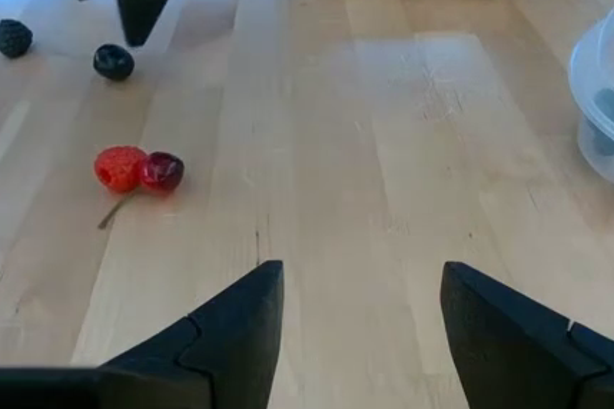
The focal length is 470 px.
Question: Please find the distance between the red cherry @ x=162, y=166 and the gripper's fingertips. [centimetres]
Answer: The gap is 16.1cm.

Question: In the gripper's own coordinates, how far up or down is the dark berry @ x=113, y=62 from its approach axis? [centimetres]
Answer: The up/down move of the end effector in its own frame that lines it up with the dark berry @ x=113, y=62 is 3.8cm up.

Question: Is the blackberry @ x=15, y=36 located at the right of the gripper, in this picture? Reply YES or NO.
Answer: NO.

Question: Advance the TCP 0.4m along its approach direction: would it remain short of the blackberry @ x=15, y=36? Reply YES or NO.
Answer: NO.

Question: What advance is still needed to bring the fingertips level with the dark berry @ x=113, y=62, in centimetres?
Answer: About 22.4cm along the axis.

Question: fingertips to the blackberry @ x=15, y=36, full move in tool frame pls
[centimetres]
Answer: The gripper should go 23.8cm left, 5.4cm up and 26.2cm forward.

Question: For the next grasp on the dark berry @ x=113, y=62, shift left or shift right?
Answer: Pretty sure it's left.

